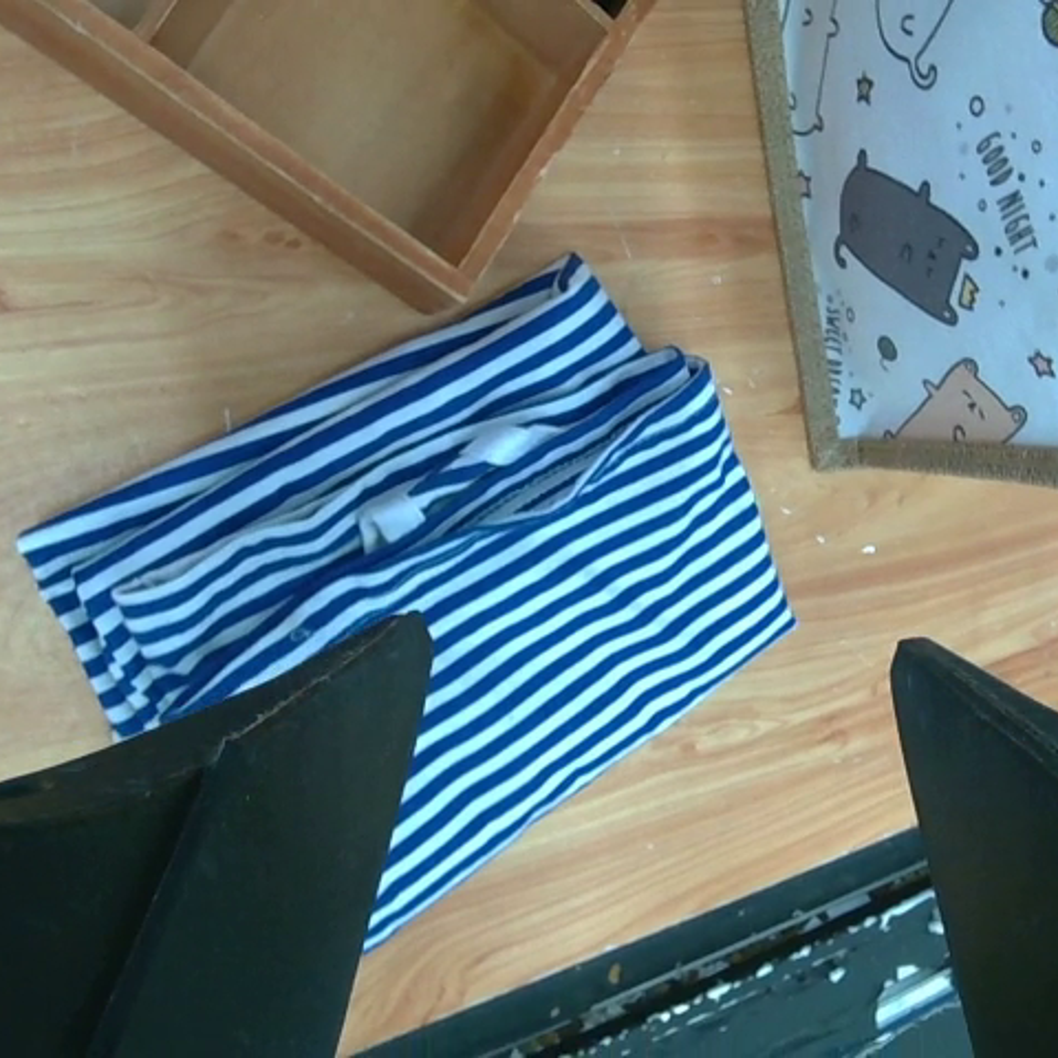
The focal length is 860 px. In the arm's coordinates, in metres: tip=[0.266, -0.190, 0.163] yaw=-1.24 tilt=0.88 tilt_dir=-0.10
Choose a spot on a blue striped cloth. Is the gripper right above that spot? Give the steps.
Blue striped cloth: pixel (521, 479)
Going straight down, the gripper lands at: (467, 555)
Offset right in the image ≈ 0.014 m
Offset up in the image ≈ 0.024 m
Image right, in the arm's axes = (cos(yaw), sin(yaw)) = (cos(-1.24), sin(-1.24)) = (0.325, -0.946)
Image up, in the arm's axes = (-sin(yaw), cos(yaw)) = (0.946, 0.325)
Move = offset right * image right + offset up * image up = 0.014 * (0.325, -0.946) + 0.024 * (0.946, 0.325) = (0.027, -0.005) m
New position = tip + move = (0.266, -0.190) + (0.027, -0.005) = (0.293, -0.195) m
Distance to move = sqrt(0.027^2 + (-0.005)^2) = 0.027 m
Lined up (within 0.02 m)? 0.027 >= 0.02, so no
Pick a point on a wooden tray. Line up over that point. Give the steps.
Wooden tray: pixel (397, 126)
Going straight down, the gripper lands at: (467, 555)
Offset right in the image ≈ -0.019 m
Offset up in the image ≈ 0.129 m
Image right, in the arm's axes = (cos(yaw), sin(yaw)) = (cos(-1.24), sin(-1.24)) = (0.325, -0.946)
Image up, in the arm's axes = (-sin(yaw), cos(yaw)) = (0.946, 0.325)
Move = offset right * image right + offset up * image up = -0.019 * (0.325, -0.946) + 0.129 * (0.946, 0.325) = (0.116, 0.060) m
New position = tip + move = (0.266, -0.190) + (0.116, 0.060) = (0.382, -0.130) m
Distance to move = sqrt(0.116^2 + 0.060^2) = 0.131 m
Lined up to begin with (within 0.02 m)? 0.131 >= 0.02, so no
